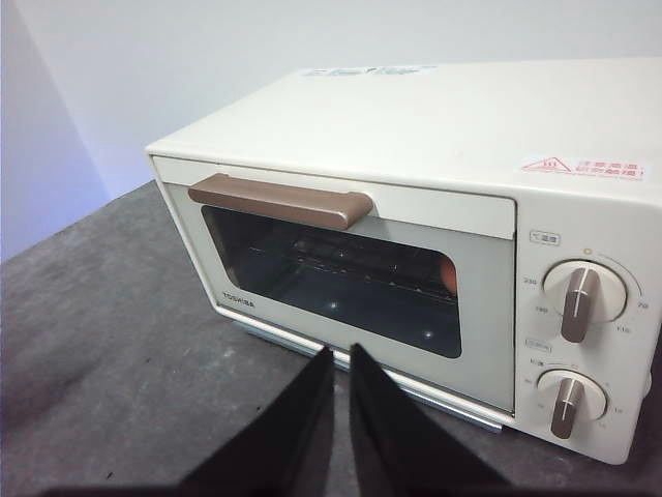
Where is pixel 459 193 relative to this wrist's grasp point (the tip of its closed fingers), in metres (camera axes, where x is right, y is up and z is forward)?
(0.059, 0.056, 0.109)

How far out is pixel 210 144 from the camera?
34.5 cm

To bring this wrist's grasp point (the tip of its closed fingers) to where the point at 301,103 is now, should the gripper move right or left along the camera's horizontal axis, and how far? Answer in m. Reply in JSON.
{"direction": "left", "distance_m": 0.033}

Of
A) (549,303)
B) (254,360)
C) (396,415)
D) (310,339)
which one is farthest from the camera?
(254,360)

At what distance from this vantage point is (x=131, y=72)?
0.869m

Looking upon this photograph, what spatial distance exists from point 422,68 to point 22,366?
507 mm

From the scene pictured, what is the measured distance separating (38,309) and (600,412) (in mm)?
617

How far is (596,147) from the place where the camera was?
23.1 cm

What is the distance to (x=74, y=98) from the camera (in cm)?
96.3

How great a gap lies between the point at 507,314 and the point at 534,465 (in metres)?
0.125

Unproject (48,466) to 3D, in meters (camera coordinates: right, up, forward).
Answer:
(-0.239, -0.180, 0.382)

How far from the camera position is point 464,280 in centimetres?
26.4

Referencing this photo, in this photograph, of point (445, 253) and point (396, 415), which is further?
point (445, 253)

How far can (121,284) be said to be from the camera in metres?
0.602

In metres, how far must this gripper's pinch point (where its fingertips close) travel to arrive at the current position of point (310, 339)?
0.287

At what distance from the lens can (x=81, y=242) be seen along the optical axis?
0.727 metres

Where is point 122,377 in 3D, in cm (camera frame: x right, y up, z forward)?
(-21.1, -12.7, 45.6)

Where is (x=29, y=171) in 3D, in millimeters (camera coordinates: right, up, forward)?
(-617, 151, 933)

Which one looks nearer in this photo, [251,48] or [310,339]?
[310,339]

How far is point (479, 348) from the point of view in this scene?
11.37 inches

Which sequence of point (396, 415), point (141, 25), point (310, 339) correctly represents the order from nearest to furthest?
point (396, 415) → point (310, 339) → point (141, 25)

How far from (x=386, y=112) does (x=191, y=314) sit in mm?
323

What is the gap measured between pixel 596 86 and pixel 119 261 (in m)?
0.603

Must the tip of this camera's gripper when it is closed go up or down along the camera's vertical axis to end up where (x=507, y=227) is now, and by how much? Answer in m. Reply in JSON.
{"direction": "up", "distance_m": 0.039}

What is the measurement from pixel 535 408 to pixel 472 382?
4.1 cm

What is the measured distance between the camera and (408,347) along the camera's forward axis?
33.1 cm

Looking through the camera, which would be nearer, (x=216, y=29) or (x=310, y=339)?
(x=310, y=339)
